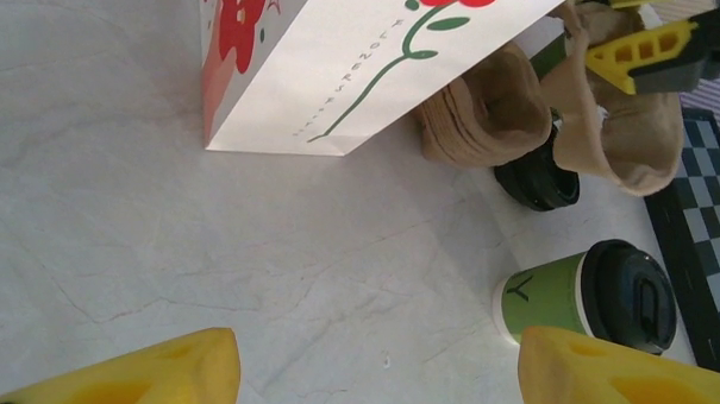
If the gripper was sweeping rightward in the camera view to line up with the black lid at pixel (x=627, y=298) and stopped now, which describes its error, overshot or stopped short?
(a) stopped short (b) overshot
-> (a)
When the black lid is dragged toward the photo's centre, which side of it trails, left or right?
(a) left (b) right
-> (b)
